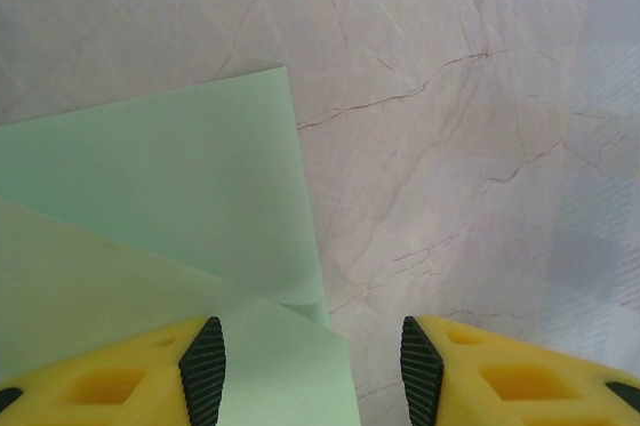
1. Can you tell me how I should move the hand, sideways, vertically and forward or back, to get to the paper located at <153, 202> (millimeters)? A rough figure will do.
About 29 mm to the left, 31 mm up and 3 mm forward.
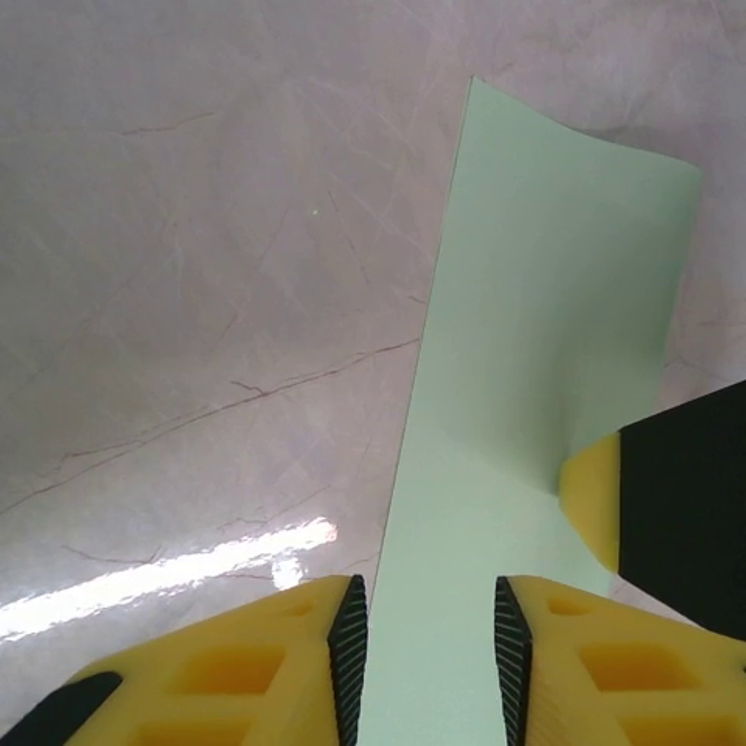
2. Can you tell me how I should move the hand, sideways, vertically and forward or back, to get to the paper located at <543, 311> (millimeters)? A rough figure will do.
About 34 mm to the right, 10 mm up and 101 mm forward.
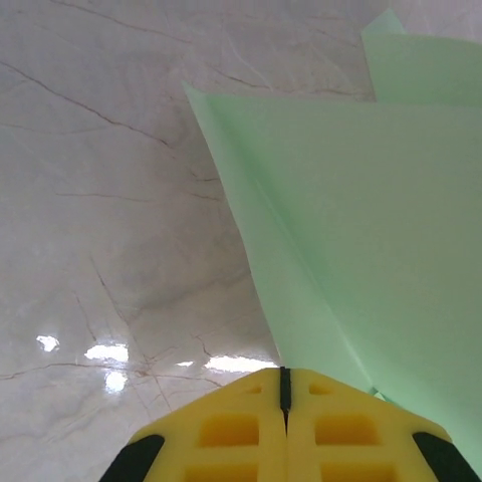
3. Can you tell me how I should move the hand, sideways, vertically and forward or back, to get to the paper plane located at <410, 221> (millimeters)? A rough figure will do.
About 39 mm to the right, 24 mm up and 47 mm forward.
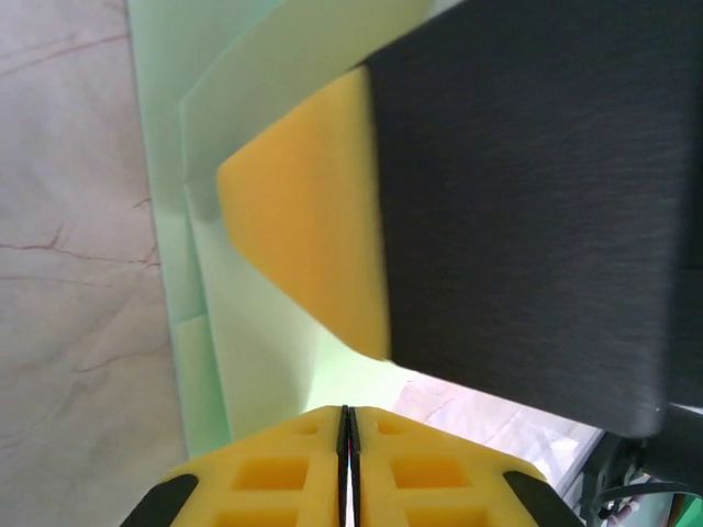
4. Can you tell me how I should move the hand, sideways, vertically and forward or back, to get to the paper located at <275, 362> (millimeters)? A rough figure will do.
About 17 mm to the left, 7 mm up and 13 mm forward.
